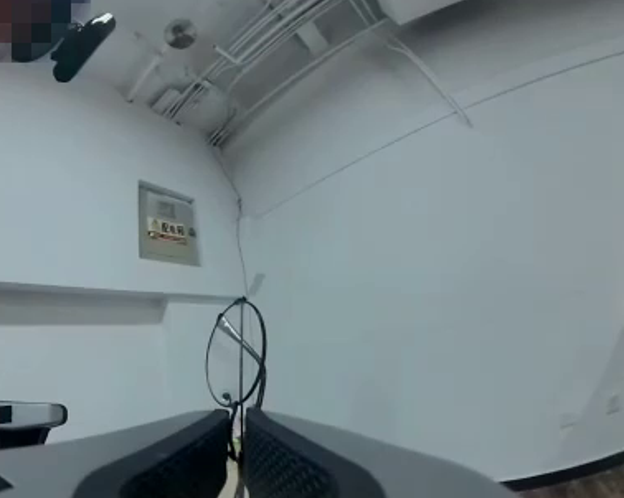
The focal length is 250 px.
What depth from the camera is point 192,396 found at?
3.790 ft

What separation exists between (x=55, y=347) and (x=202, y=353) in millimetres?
844

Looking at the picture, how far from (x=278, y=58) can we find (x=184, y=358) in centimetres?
251.0

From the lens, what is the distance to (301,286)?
1.76 m

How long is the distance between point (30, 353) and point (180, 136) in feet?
6.42

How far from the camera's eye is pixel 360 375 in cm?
144.3

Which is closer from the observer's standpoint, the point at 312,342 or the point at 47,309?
the point at 47,309

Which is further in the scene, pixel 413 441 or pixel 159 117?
pixel 159 117

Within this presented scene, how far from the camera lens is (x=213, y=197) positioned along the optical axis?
194.3 cm

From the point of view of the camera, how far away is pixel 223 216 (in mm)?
1955

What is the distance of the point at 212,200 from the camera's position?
1.91 m

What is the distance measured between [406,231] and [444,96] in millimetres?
948

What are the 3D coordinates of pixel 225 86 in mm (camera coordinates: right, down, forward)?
(-659, -1417, 1886)

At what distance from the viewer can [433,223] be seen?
4.749ft

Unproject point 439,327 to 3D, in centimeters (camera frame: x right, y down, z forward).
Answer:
(71.7, 40.4, 131.3)

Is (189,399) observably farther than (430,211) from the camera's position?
No

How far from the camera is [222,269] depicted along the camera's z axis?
1.69 m

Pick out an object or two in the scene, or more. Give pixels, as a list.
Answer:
- glasses (235, 348)
